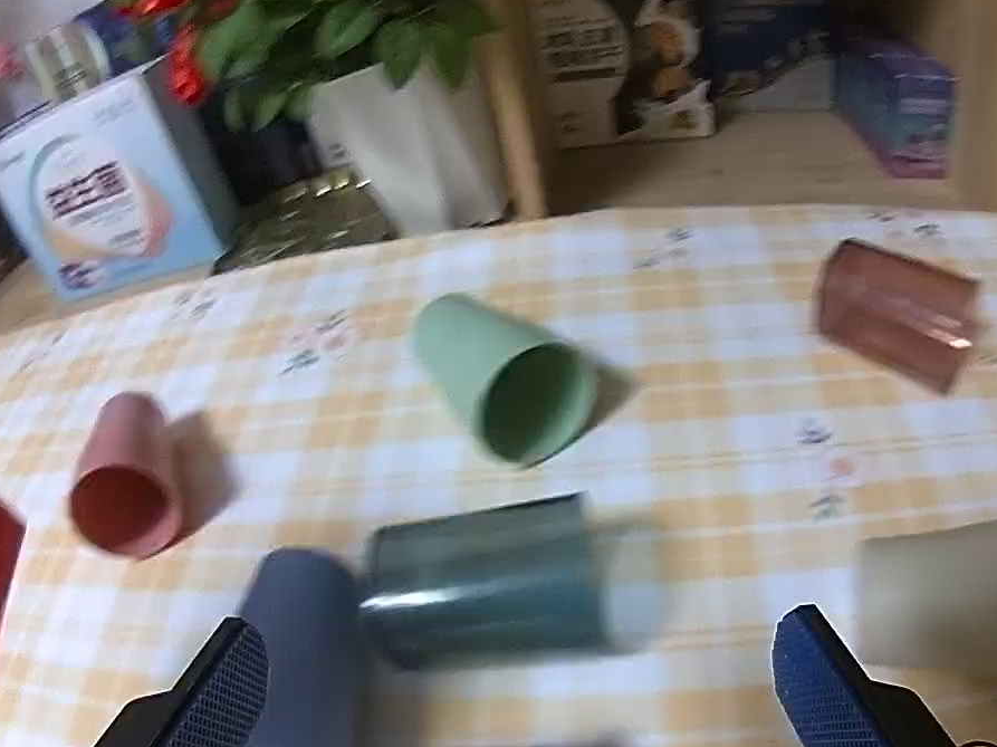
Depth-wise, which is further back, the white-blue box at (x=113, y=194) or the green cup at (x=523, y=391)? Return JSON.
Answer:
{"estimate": "white-blue box"}
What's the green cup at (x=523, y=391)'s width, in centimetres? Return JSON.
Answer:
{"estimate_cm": 6.1}
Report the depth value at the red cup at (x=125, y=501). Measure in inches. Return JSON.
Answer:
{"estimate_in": 15.6}
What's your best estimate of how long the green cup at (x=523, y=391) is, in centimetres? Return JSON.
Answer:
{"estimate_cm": 11.6}
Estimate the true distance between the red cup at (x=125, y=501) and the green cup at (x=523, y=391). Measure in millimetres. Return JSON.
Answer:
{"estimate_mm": 265}
